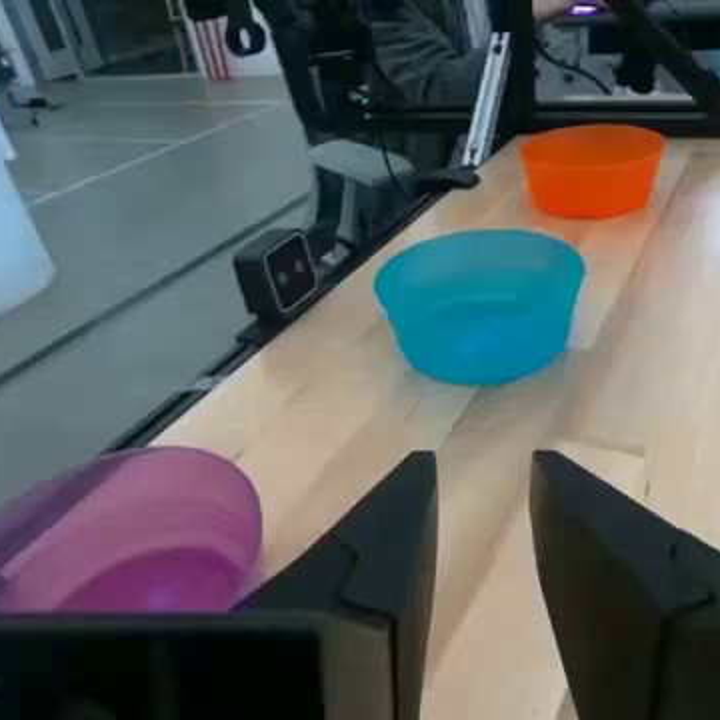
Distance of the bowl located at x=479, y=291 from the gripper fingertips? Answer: Distance is 0.327 meters.
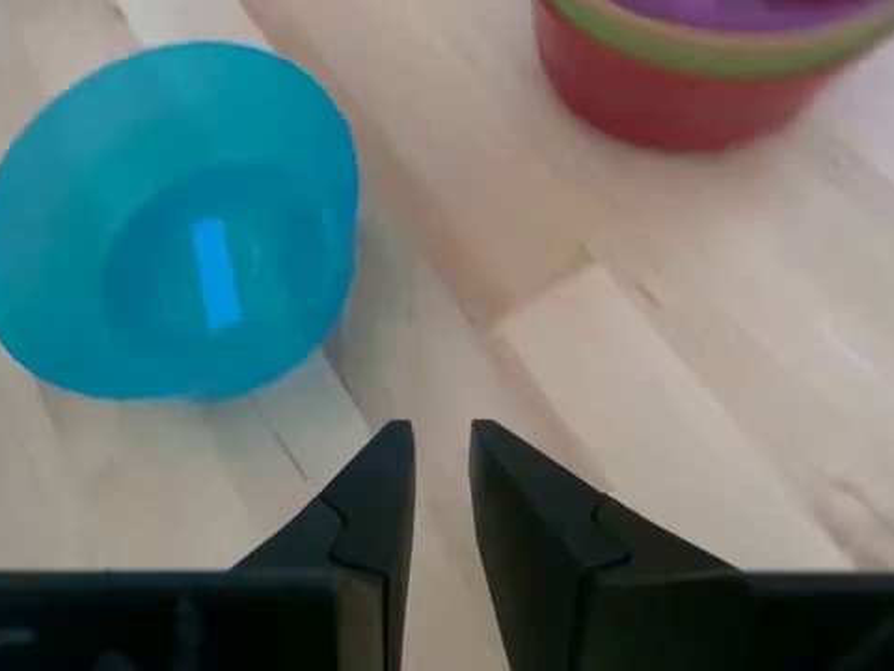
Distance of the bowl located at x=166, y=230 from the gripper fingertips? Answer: Distance is 0.163 meters.
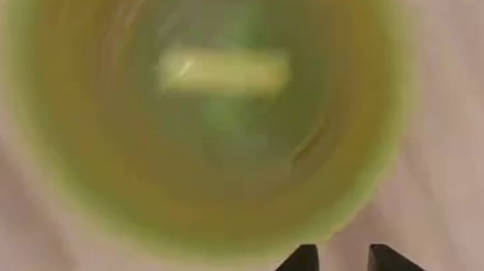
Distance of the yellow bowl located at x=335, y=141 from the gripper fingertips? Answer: Distance is 0.092 meters.
